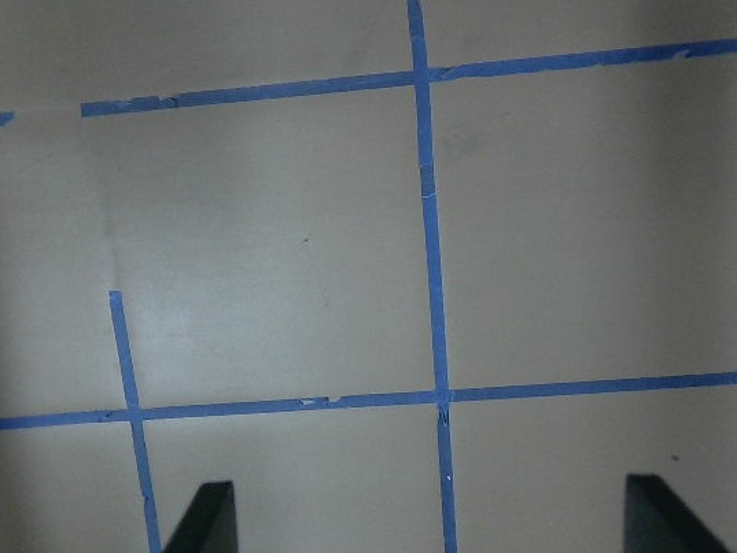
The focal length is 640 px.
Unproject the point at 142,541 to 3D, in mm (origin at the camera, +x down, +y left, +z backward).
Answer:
(221, 189, -539)

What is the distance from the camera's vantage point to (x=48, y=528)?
1.783ft

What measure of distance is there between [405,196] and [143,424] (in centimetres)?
27.7

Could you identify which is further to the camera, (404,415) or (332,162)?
(404,415)

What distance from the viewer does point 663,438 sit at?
48.7cm

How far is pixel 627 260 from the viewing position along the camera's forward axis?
460mm

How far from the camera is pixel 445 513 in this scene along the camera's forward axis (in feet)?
1.69

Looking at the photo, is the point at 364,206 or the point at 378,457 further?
the point at 378,457

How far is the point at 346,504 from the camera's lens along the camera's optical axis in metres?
0.52

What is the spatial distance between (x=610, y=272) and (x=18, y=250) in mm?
446

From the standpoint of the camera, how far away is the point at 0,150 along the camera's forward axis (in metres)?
0.48

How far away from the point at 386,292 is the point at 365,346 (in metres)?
0.04

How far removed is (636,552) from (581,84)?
1.198 feet

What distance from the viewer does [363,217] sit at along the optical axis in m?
0.47

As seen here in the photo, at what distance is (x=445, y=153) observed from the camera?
17.86 inches

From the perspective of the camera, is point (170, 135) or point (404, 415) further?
point (404, 415)

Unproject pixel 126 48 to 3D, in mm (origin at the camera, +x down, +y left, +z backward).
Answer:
(-163, 173, -455)

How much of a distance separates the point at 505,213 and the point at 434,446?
0.19 metres

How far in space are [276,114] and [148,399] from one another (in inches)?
9.69

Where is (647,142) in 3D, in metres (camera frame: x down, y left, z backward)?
(-0.094, -0.195, -0.441)

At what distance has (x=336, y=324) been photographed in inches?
19.16
